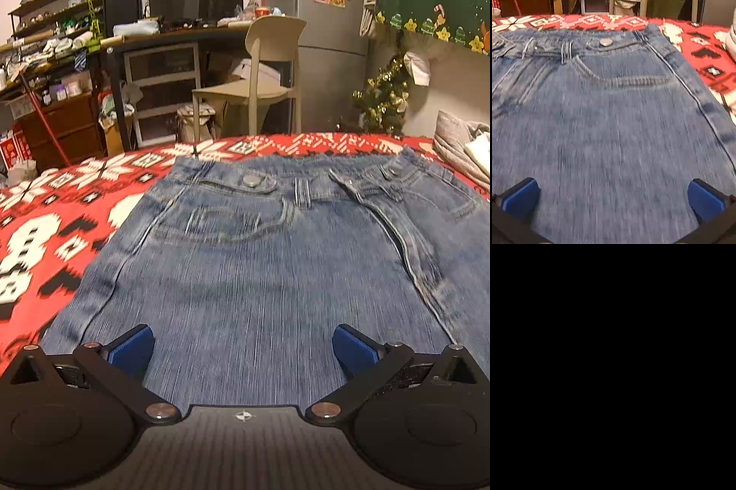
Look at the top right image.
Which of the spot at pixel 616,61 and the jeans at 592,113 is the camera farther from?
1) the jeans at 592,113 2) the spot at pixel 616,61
2
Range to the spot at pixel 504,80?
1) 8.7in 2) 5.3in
1
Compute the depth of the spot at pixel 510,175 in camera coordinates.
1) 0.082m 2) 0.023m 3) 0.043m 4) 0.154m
4
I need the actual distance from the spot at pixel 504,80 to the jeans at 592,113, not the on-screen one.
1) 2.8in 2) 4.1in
2
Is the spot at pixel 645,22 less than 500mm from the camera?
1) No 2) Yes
2
